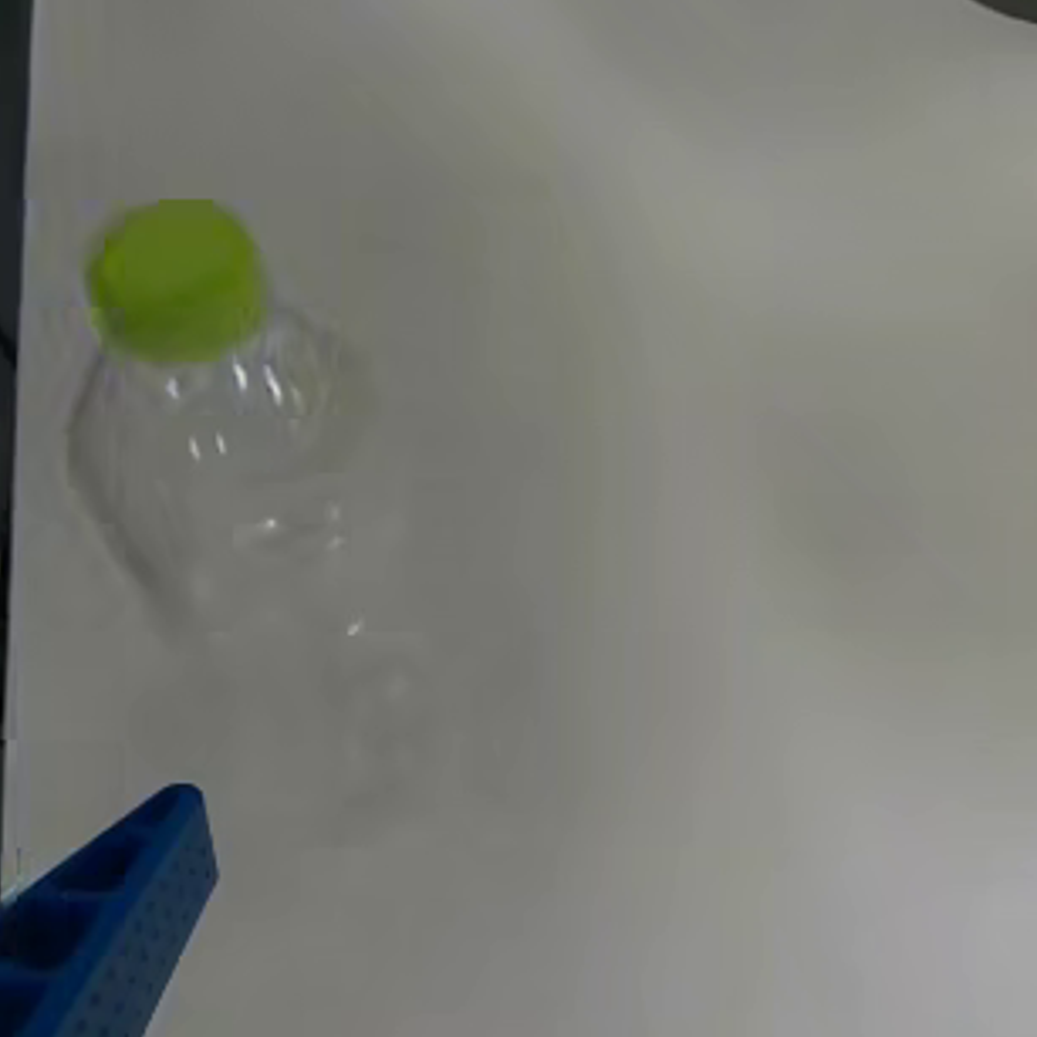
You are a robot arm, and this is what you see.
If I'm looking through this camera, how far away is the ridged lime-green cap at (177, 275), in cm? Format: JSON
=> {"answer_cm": 24.3}
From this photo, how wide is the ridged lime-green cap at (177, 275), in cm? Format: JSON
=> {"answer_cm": 3.1}
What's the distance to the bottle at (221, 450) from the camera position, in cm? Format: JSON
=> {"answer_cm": 26.0}
